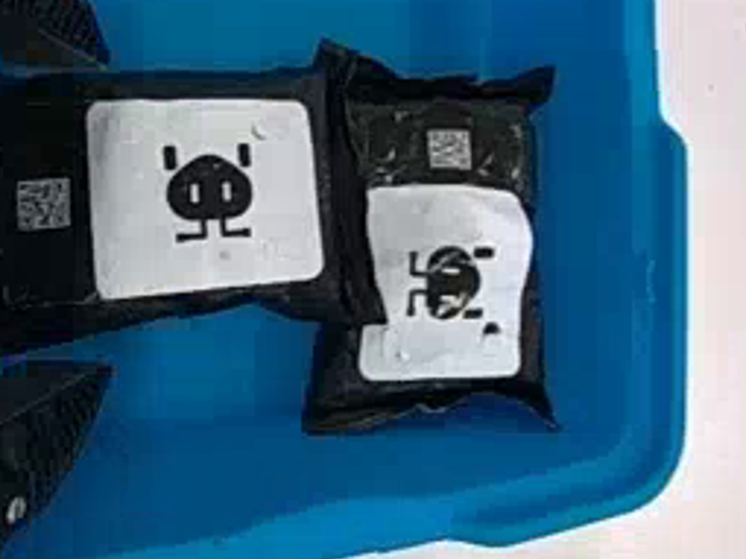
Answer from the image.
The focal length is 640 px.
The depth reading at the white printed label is two hundred twenty-two millimetres.
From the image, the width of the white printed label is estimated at fifty-one millimetres.
